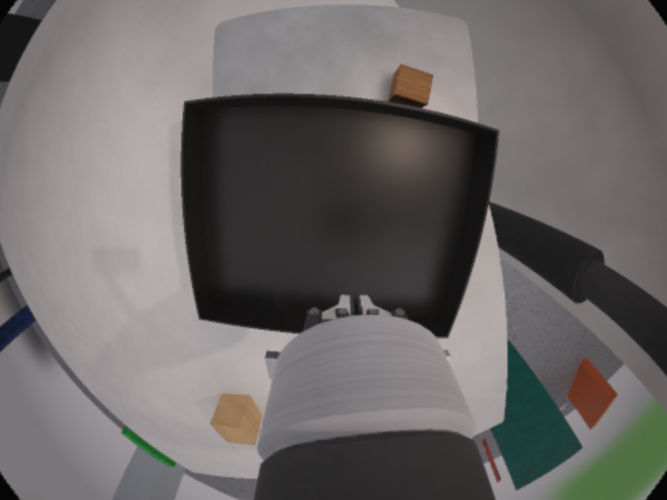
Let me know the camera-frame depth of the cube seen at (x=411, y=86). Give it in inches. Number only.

6.1

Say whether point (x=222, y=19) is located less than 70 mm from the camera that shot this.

No

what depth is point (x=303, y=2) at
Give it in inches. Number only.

5.8

